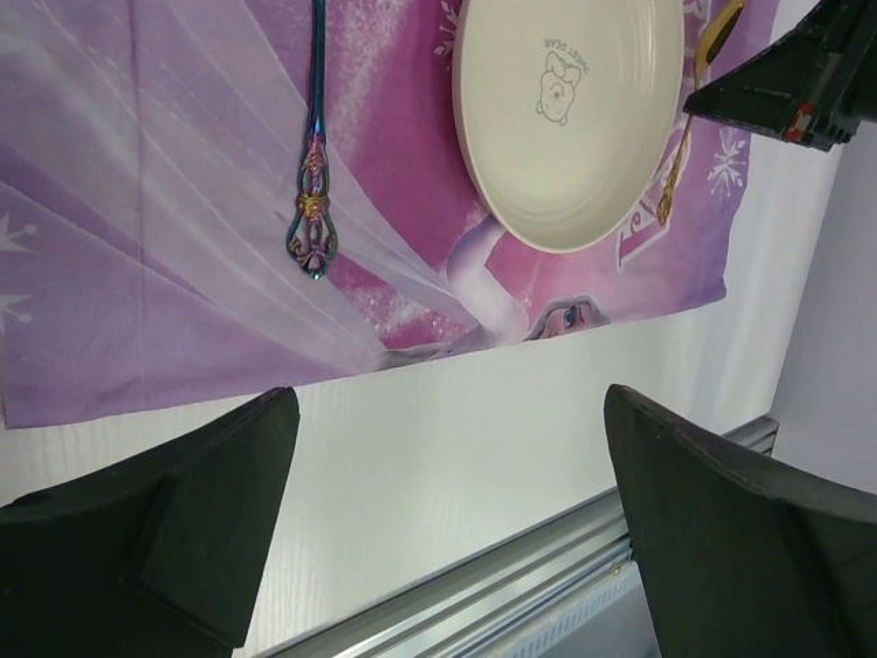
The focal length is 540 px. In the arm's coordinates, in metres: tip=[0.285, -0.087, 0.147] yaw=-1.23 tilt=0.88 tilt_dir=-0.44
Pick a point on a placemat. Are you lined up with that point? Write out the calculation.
Placemat: at (166, 206)
Going straight down, the gripper lands at: (267, 310)
Gap right in the picture ~ -0.037 m
Gap up in the picture ~ 0.049 m
Picture right, in the arm's axes = (cos(yaw), sin(yaw)) = (cos(-1.23), sin(-1.23)) = (0.334, -0.942)
Picture up, in the arm's axes = (-sin(yaw), cos(yaw)) = (0.942, 0.334)
Move = gap right * picture right + gap up * picture up = -0.037 * (0.334, -0.942) + 0.049 * (0.942, 0.334) = (0.034, 0.051) m
Target = tip + move = (0.285, -0.087) + (0.034, 0.051) = (0.319, -0.036) m
Length of the move = sqrt(0.034**2 + 0.051**2) = 0.061 m
Lined up (within 0.02 m)? 0.061 >= 0.02, so no
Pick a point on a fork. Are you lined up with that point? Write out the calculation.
Fork: at (317, 206)
Going straight down, the gripper lands at: (267, 310)
Gap right in the picture ~ 0.028 m
Gap up in the picture ~ 0.045 m
Picture right, in the arm's axes = (cos(yaw), sin(yaw)) = (cos(-1.23), sin(-1.23)) = (0.334, -0.942)
Picture up, in the arm's axes = (-sin(yaw), cos(yaw)) = (0.942, 0.334)
Move = gap right * picture right + gap up * picture up = 0.028 * (0.334, -0.942) + 0.045 * (0.942, 0.334) = (0.052, -0.011) m
Target = tip + move = (0.285, -0.087) + (0.052, -0.011) = (0.337, -0.098) m
Length of the move = sqrt(0.052**2 + (-0.011)**2) = 0.053 m
Lined up (within 0.02 m)? 0.053 >= 0.02, so no
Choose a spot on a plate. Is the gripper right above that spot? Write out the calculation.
Plate: at (569, 115)
Going straight down, the gripper lands at: (267, 310)
Gap right in the picture ~ 0.201 m
Gap up in the picture ~ 0.092 m
Picture right, in the arm's axes = (cos(yaw), sin(yaw)) = (cos(-1.23), sin(-1.23)) = (0.334, -0.942)
Picture up, in the arm's axes = (-sin(yaw), cos(yaw)) = (0.942, 0.334)
Move = gap right * picture right + gap up * picture up = 0.201 * (0.334, -0.942) + 0.092 * (0.942, 0.334) = (0.154, -0.159) m
Target = tip + move = (0.285, -0.087) + (0.154, -0.159) = (0.439, -0.246) m
Length of the move = sqrt(0.154**2 + (-0.159)**2) = 0.221 m
Lined up (within 0.02 m)? 0.221 >= 0.02, so no
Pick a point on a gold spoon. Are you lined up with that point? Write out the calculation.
Gold spoon: at (672, 180)
Going straight down, the gripper lands at: (267, 310)
Gap right in the picture ~ 0.345 m
Gap up in the picture ~ 0.051 m
Picture right, in the arm's axes = (cos(yaw), sin(yaw)) = (cos(-1.23), sin(-1.23)) = (0.334, -0.942)
Picture up, in the arm's axes = (-sin(yaw), cos(yaw)) = (0.942, 0.334)
Move = gap right * picture right + gap up * picture up = 0.345 * (0.334, -0.942) + 0.051 * (0.942, 0.334) = (0.163, -0.308) m
Target = tip + move = (0.285, -0.087) + (0.163, -0.308) = (0.448, -0.395) m
Length of the move = sqrt(0.163**2 + (-0.308)**2) = 0.348 m
Lined up (within 0.02 m)? 0.348 >= 0.02, so no
